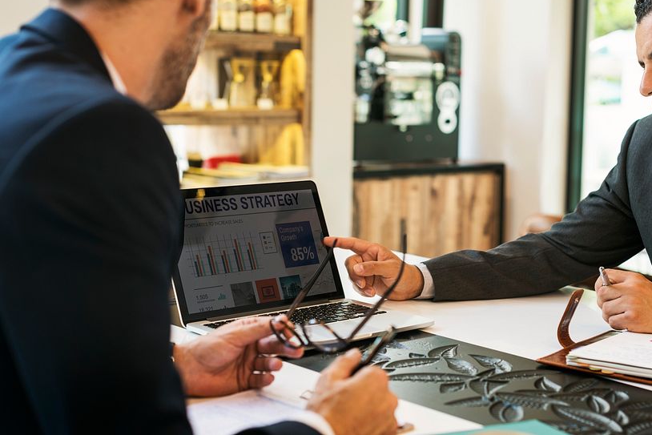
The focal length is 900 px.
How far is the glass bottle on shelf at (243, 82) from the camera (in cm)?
432.8
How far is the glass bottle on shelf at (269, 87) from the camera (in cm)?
439.1
